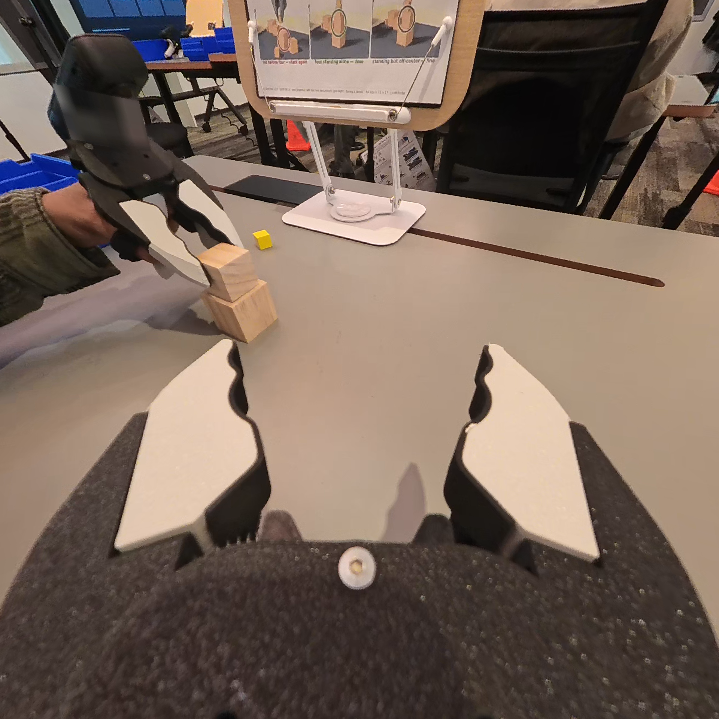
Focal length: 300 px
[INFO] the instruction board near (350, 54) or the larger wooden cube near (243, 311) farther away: instruction board
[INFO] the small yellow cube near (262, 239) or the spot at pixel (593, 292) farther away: small yellow cube near (262, 239)
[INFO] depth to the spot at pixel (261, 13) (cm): 38.9
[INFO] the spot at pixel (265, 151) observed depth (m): 2.435
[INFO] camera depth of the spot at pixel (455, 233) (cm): 48.6
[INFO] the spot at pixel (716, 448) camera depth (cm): 23.5
